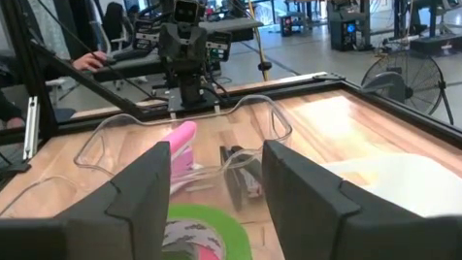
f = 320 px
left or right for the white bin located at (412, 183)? Right
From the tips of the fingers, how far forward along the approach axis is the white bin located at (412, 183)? 16.3 cm
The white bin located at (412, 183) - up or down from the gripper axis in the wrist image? Down
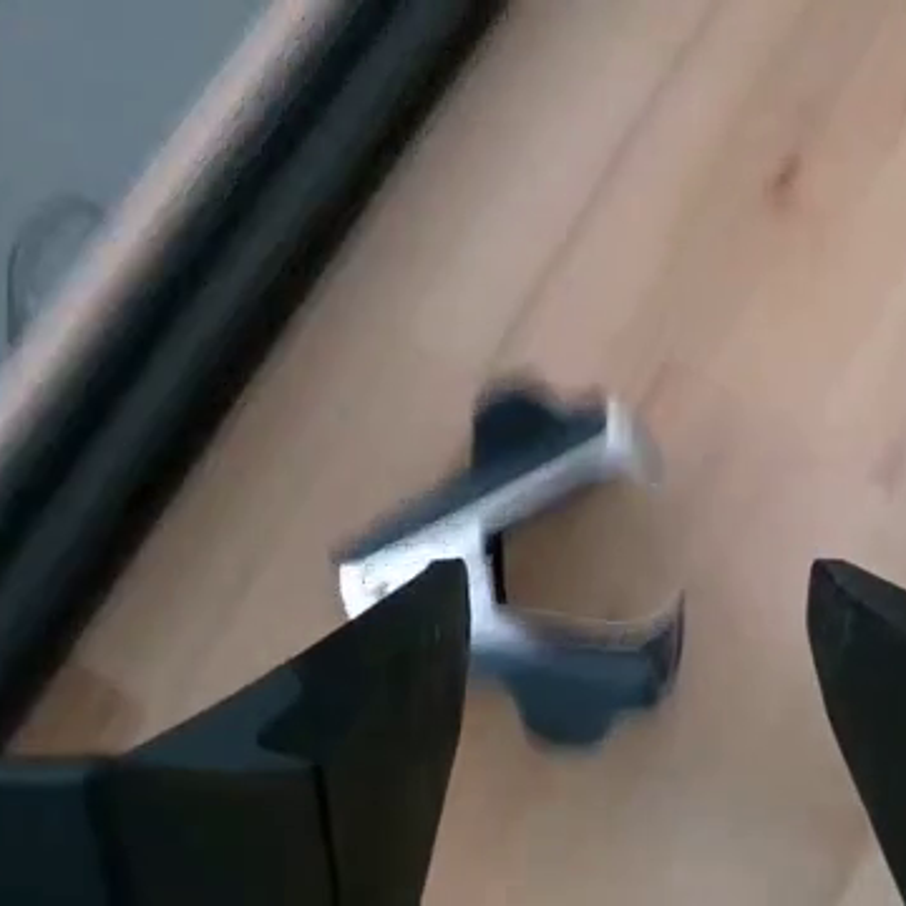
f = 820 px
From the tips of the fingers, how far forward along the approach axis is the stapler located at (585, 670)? 1.0 cm
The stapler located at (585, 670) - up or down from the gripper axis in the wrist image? Down
